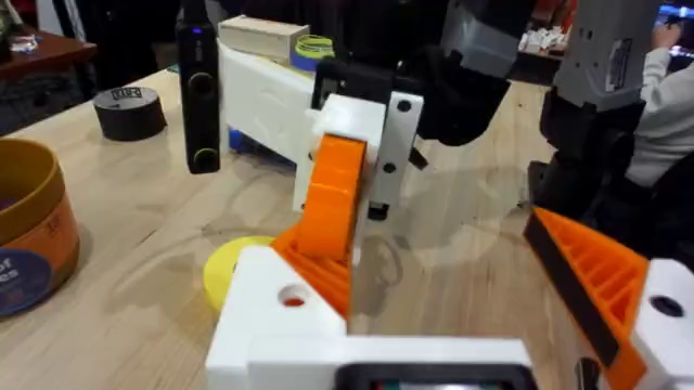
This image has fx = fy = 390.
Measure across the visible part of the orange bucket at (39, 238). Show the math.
Real span ≈ 14.1 cm
Edge pixels: (39, 144), (39, 301)
Span in pixels = 301 - 144 = 157 px
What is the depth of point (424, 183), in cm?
52.3
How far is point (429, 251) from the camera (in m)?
0.42
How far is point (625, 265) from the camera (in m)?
0.17
